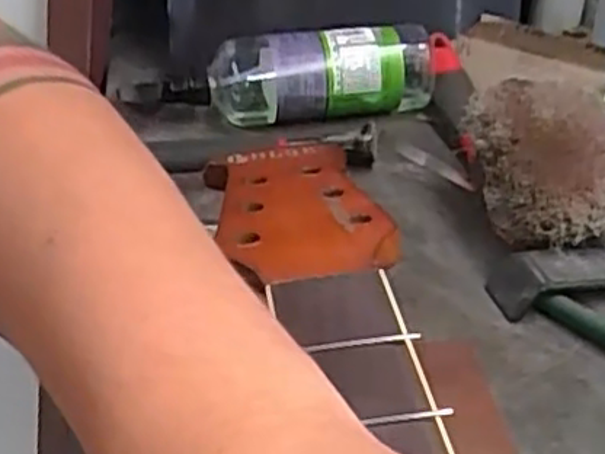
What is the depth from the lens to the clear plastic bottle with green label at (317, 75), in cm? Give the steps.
Opposite edges: (208, 86), (459, 60)
Physical span parallel to the image plane ≈ 19.9 cm
Apparent span = √((459 − 208)² + (86 − 60)²) = 252 px
Focal length ≈ 880 px
Depth = focal length × physical span ÷ apparent span = 880 × 19.9 ÷ 252 = 69.5 cm
